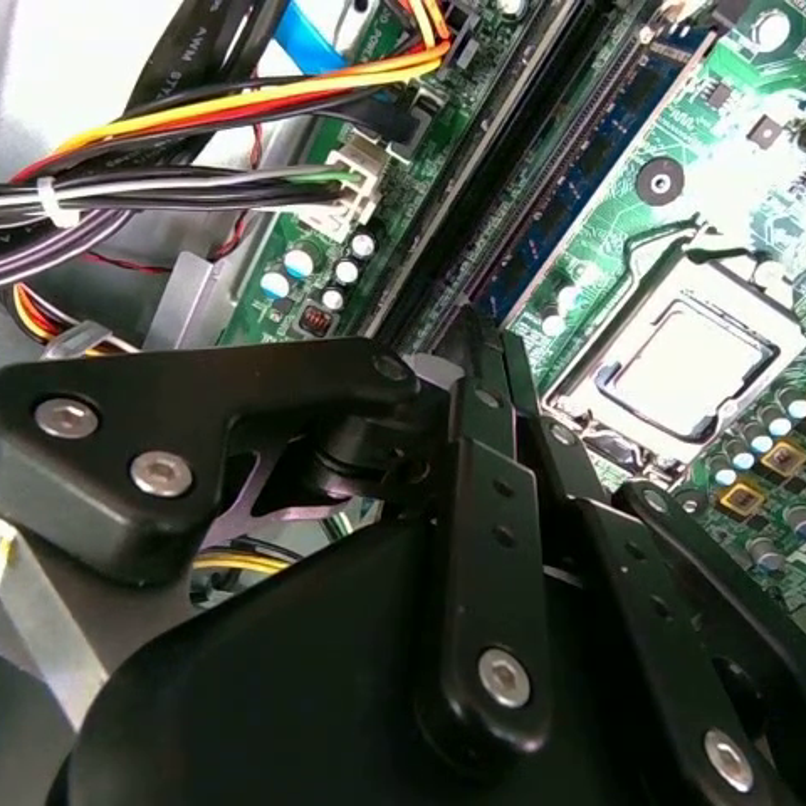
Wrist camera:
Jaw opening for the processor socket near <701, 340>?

About 6.1 centimetres.

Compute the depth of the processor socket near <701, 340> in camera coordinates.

Its depth is about 18.4 centimetres.

